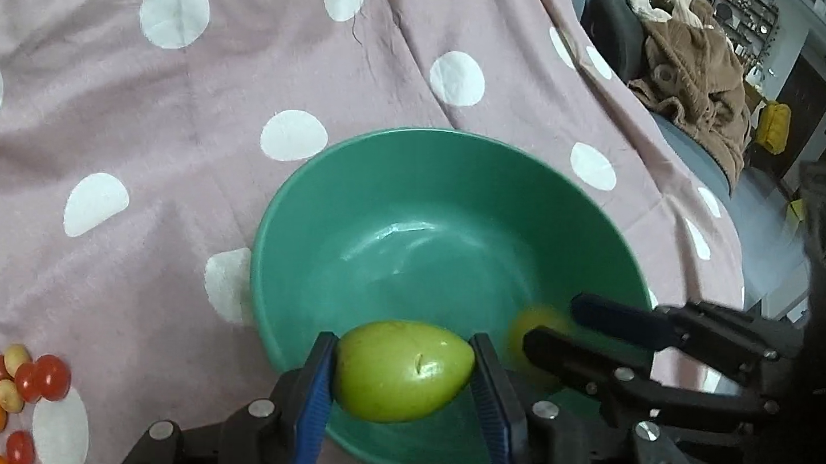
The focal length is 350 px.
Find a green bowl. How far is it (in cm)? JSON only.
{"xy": [443, 228], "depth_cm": 26.3}
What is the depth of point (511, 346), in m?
0.18
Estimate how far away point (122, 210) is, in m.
0.21
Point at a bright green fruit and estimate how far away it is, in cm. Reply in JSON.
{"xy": [399, 371], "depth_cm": 9.6}
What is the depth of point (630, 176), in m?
0.38
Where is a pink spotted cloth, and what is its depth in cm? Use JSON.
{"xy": [142, 81], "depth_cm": 20.5}
